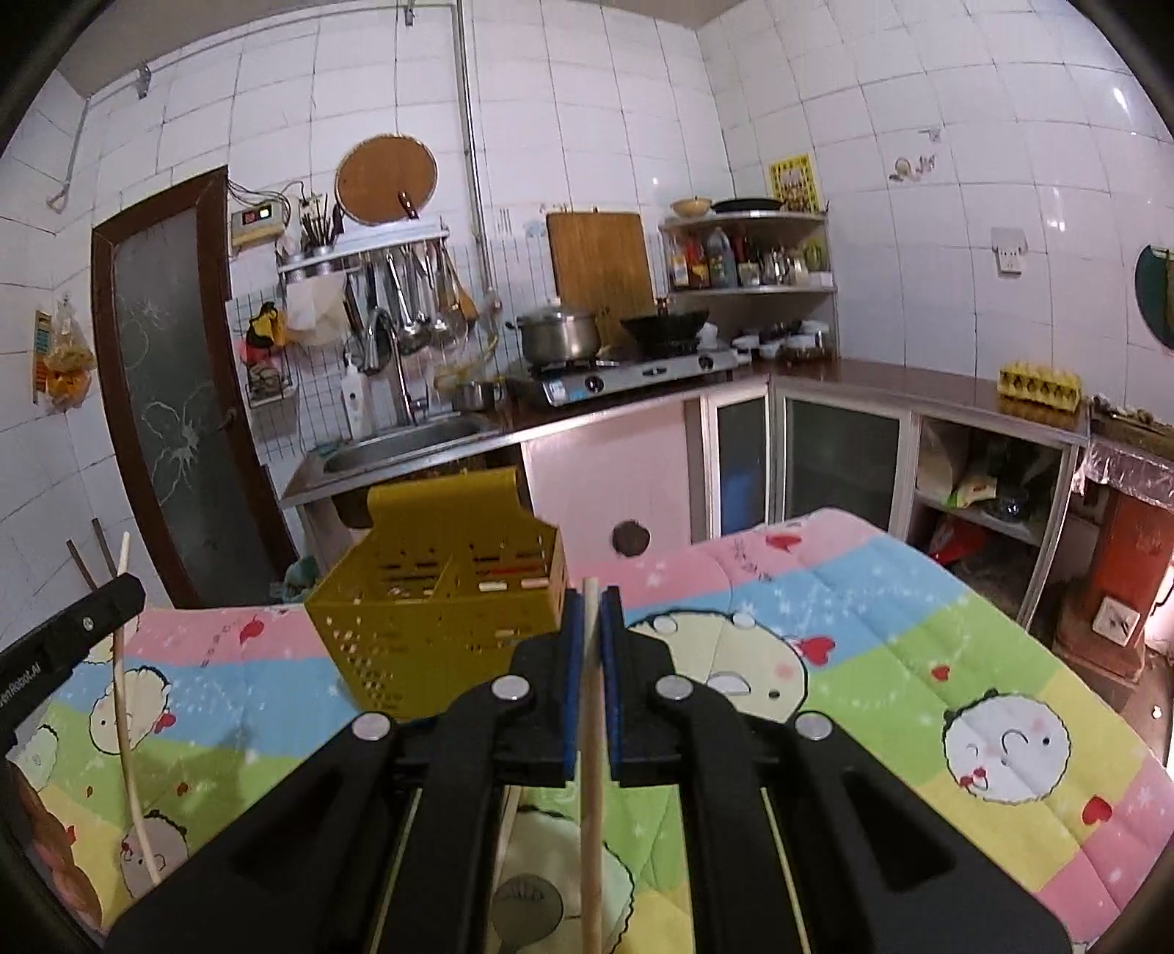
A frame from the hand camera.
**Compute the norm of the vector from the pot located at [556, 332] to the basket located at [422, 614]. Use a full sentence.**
The pot located at [556, 332] and the basket located at [422, 614] are 117.0 cm apart.

